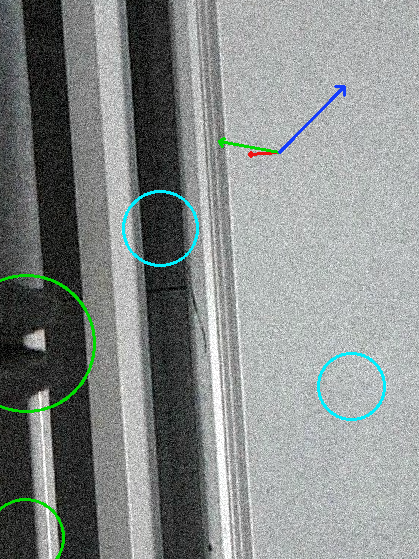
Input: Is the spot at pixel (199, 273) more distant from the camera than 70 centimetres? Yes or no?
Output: no
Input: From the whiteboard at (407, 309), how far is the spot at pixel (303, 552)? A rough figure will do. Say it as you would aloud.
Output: nine centimetres
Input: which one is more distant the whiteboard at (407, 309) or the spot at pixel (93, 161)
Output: the spot at pixel (93, 161)
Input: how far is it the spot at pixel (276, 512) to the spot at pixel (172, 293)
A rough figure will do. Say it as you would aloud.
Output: nine centimetres
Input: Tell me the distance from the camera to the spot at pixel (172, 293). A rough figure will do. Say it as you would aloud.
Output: twenty-nine centimetres
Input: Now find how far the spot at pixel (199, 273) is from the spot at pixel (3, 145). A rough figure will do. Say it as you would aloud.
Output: thirteen centimetres
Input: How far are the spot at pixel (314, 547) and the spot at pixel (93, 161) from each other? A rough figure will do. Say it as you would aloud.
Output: seventeen centimetres
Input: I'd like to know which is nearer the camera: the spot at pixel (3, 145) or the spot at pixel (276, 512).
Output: the spot at pixel (276, 512)
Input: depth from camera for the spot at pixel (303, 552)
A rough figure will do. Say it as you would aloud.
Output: twenty-five centimetres
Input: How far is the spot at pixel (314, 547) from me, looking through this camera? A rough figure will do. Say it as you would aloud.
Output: twenty-five centimetres
